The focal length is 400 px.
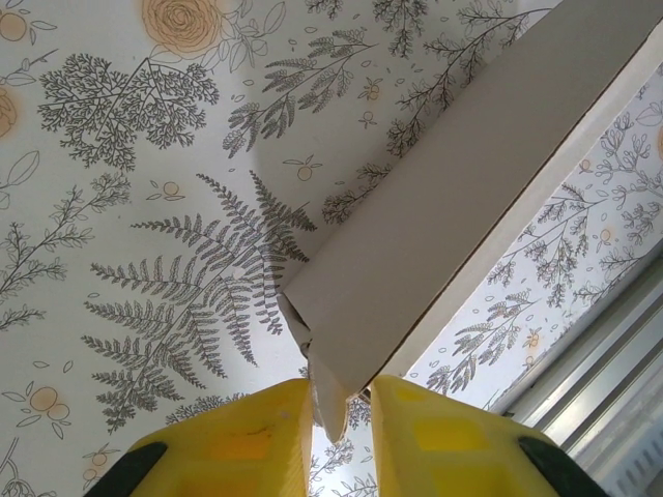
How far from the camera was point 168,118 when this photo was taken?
0.213 m

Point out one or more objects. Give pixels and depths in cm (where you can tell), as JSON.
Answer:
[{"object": "box", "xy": [466, 207]}, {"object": "metal rail", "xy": [611, 384], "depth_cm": 30.8}]

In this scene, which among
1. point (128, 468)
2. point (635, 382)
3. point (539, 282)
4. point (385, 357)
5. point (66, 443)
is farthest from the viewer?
point (635, 382)

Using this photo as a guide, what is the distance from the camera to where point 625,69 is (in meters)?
0.129

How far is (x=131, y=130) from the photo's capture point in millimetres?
208

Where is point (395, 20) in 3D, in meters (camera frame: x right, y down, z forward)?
(0.036, -0.139, 0.242)

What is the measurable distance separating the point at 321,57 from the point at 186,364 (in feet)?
0.625

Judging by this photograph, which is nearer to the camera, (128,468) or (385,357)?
(128,468)

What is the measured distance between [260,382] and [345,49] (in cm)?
20.1

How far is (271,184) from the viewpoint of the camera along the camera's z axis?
0.229m

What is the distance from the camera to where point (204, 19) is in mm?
214

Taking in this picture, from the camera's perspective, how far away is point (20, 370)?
0.662 feet

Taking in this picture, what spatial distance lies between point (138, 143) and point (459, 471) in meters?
0.213

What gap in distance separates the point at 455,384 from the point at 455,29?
23.1 cm

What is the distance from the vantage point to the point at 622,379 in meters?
0.311

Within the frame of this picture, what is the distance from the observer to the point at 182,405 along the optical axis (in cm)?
22.4

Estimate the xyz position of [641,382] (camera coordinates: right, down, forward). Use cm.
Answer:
(24.3, 10.6, 31.6)

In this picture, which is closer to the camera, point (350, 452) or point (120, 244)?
point (120, 244)
